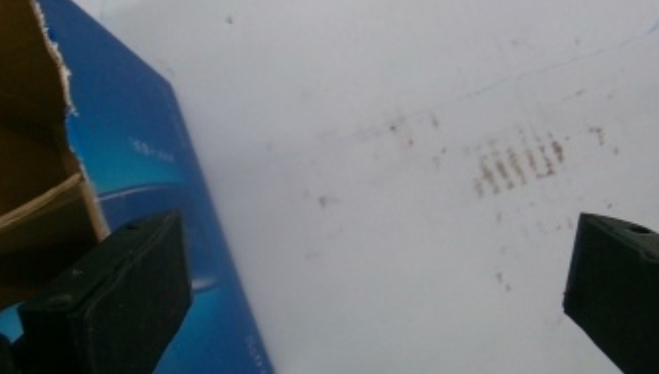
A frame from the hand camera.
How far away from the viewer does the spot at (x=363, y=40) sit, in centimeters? Depth: 32.9 centimeters.
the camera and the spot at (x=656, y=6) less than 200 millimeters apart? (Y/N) N
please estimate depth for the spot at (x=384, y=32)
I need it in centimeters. I'd estimate 32.9 centimeters.
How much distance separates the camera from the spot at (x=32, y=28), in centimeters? The spot at (x=32, y=28) sits about 21.8 centimeters away.
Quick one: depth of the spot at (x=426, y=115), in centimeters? Around 32.5 centimeters.
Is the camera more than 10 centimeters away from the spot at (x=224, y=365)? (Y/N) Y
